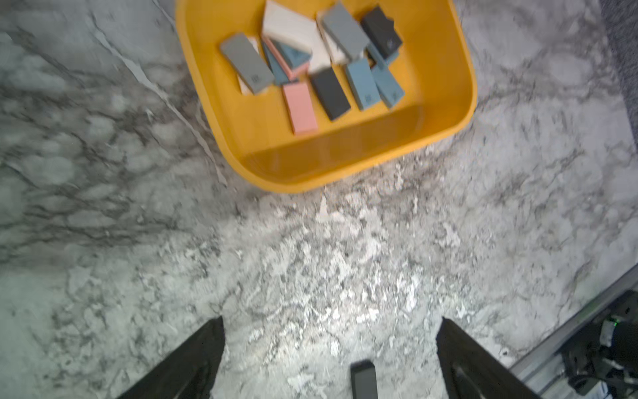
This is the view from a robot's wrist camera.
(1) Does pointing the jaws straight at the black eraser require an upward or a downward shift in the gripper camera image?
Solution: down
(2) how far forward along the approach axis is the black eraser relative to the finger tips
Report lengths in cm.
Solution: 6.3 cm
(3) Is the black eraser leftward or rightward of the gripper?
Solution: right
